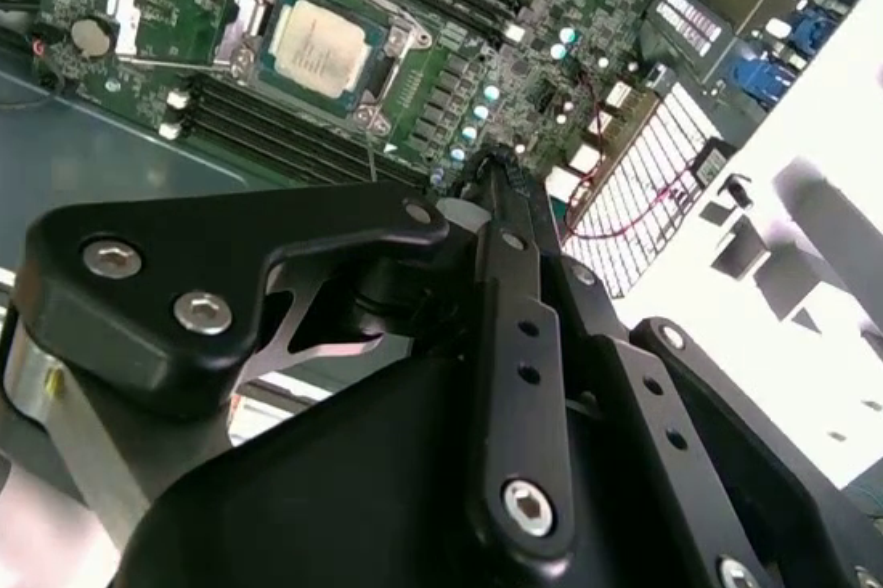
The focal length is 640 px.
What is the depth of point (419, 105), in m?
0.356
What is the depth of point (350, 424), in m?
0.074
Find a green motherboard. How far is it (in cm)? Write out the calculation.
Pixel: (321, 16)
Edge pixels: (39, 20), (639, 20)
Span in the image = 639 - 39 = 600 px
True span: about 32.0 cm
Distance = focal length * true span / span in the image = 640 * 32.0 / 600 = 34.1 cm
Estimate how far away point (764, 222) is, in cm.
40.3
